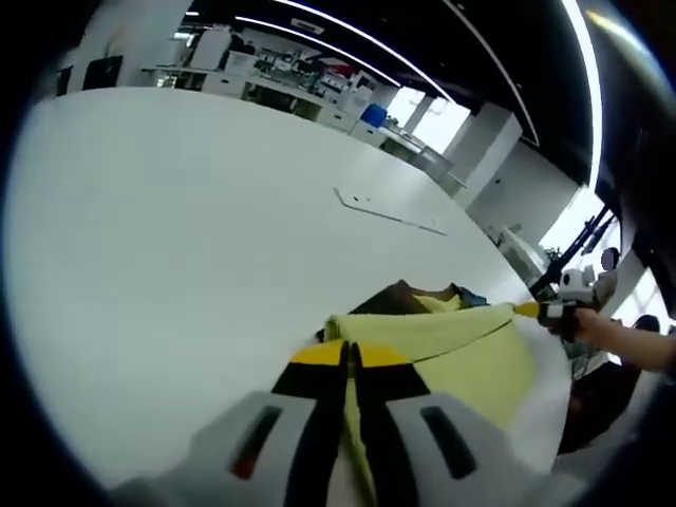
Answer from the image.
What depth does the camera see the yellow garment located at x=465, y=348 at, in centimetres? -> 20.4 cm
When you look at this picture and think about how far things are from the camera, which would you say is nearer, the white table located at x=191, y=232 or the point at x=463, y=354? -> the white table located at x=191, y=232
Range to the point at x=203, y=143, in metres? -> 0.286 m
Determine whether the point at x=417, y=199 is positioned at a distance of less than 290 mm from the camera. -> no
